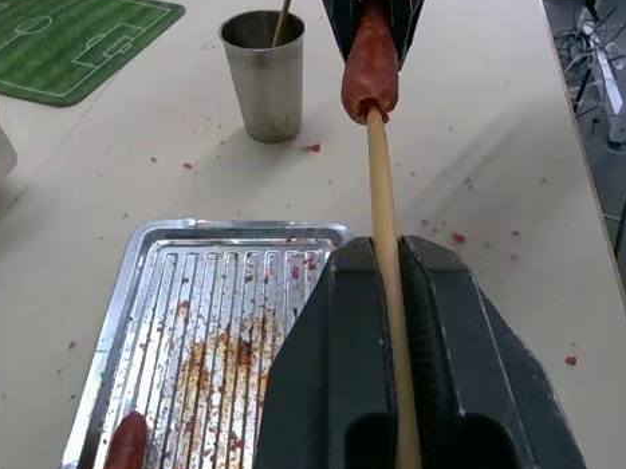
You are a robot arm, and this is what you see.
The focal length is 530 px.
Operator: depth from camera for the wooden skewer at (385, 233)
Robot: 9.2 cm
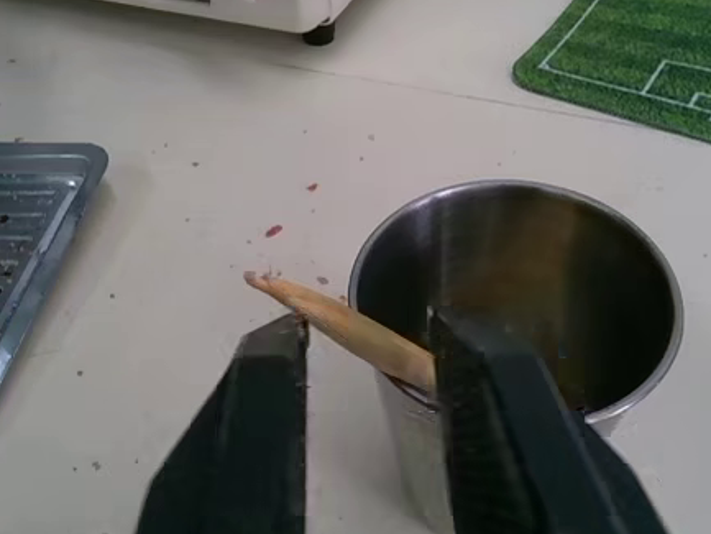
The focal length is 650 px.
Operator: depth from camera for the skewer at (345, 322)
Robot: 11.0 cm
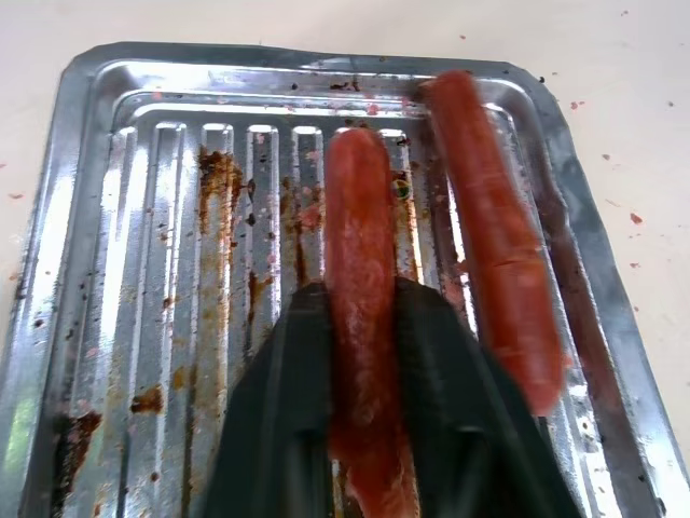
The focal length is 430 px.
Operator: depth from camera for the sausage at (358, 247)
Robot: 8.8 cm
